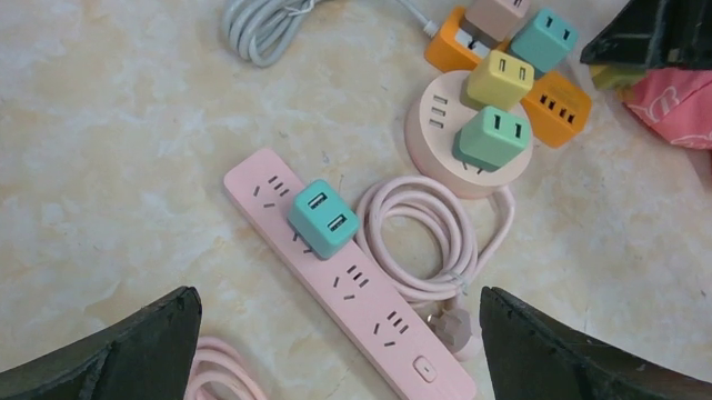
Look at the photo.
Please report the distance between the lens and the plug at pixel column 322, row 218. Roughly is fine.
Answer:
Somewhere near 29cm.
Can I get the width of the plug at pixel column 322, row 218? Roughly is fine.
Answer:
I'd say 4cm.
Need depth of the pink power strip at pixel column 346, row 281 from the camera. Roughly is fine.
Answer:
Close to 33cm.
